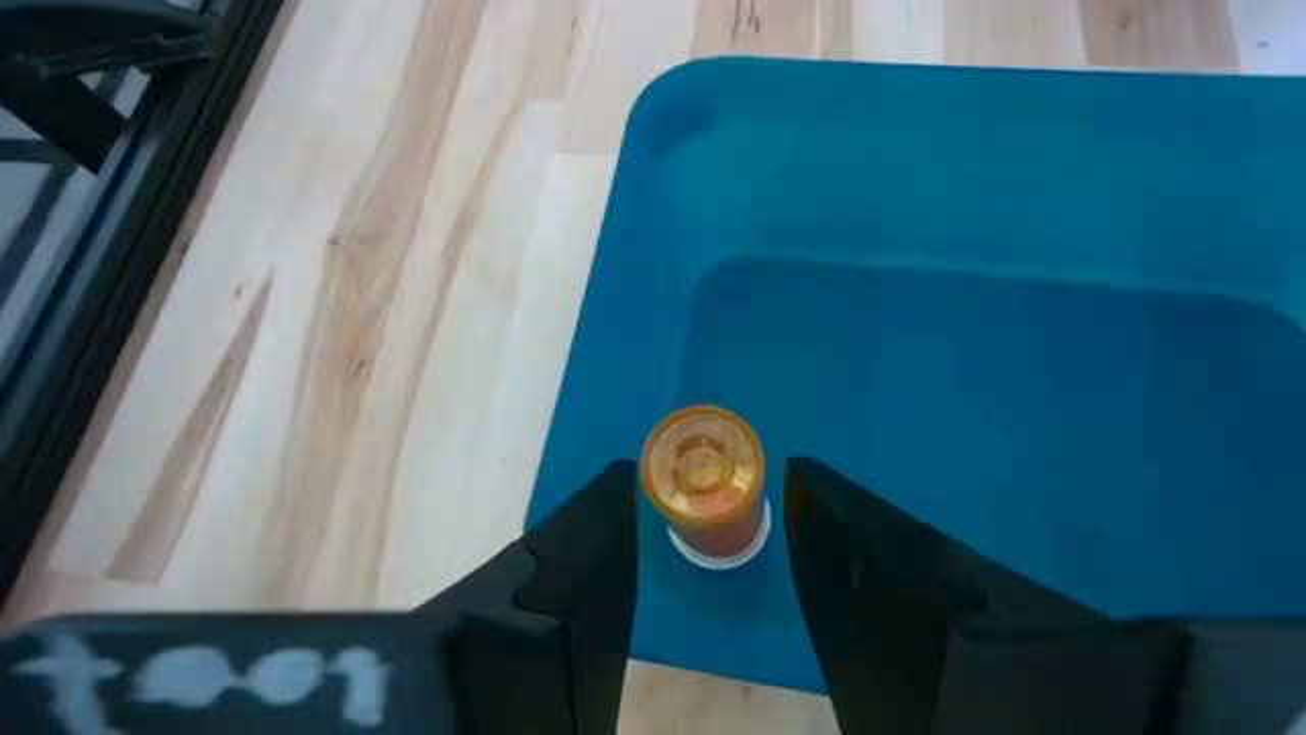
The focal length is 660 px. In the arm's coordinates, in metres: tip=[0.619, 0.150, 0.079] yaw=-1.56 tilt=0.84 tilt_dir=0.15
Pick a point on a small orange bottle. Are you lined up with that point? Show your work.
Small orange bottle: pixel (700, 460)
Where the gripper would land if lowered vertically: (719, 490)
Error right in the picture ≈ -0.003 m
Error up in the picture ≈ 0.005 m
Picture right, in the arm's axes = (cos(yaw), sin(yaw)) = (cos(-1.56), sin(-1.56)) = (0.011, -1.000)
Picture up, in the arm's axes = (-sin(yaw), cos(yaw)) = (1.000, 0.011)
Move = error right × picture right + error up × picture up = -0.003 × (0.011, -1.000) + 0.005 × (1.000, 0.011) = (0.005, 0.003) m
New position = tip + move = (0.619, 0.150) + (0.005, 0.003) = (0.624, 0.153) m
Distance to move = √(0.005² + 0.003²) = 0.006 m
Lined up (within 0.02 m)? 0.006 < 0.02, so yes
